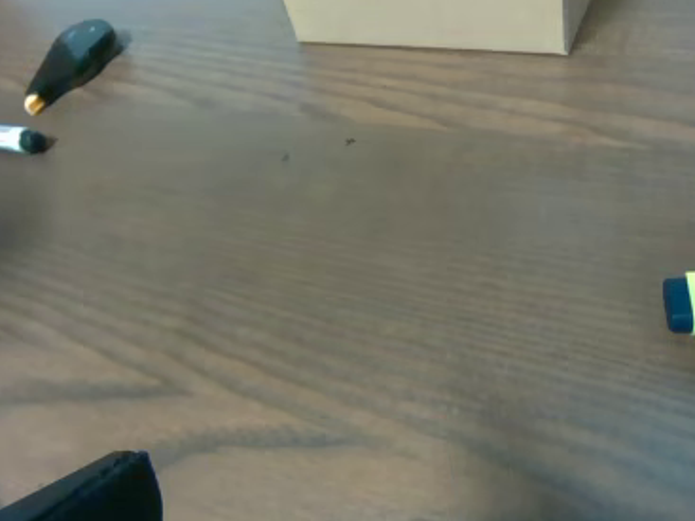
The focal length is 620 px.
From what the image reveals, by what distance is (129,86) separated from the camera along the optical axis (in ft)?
1.523

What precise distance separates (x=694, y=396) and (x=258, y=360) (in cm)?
17.5

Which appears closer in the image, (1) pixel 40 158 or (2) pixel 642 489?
(2) pixel 642 489

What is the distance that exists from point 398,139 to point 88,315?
7.17 inches

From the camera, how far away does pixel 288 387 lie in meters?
0.259

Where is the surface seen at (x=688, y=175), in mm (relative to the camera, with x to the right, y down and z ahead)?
(160, -40, 269)

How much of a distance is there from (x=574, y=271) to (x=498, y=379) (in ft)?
0.199

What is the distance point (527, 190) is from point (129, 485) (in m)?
0.240

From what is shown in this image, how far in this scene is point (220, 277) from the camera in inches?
12.28

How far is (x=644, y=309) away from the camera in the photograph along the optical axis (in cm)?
23.1

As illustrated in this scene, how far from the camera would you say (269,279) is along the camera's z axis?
0.989ft

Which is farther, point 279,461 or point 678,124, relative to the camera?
point 678,124

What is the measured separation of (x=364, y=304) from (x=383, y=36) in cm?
20.7

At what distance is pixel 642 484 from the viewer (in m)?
0.191

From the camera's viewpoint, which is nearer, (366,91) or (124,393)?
(124,393)

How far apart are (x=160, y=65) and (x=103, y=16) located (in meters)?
0.127

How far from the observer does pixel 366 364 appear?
10.04 inches

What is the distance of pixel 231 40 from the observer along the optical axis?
469mm

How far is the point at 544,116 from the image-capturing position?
32.2cm

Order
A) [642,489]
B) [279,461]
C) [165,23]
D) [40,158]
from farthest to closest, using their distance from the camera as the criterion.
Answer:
[165,23] > [40,158] > [279,461] > [642,489]

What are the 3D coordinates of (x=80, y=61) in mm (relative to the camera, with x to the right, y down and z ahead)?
(-189, -143, 477)

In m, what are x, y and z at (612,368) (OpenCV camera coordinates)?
(0.100, 0.041, 0.220)

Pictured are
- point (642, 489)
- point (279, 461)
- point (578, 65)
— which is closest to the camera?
point (642, 489)
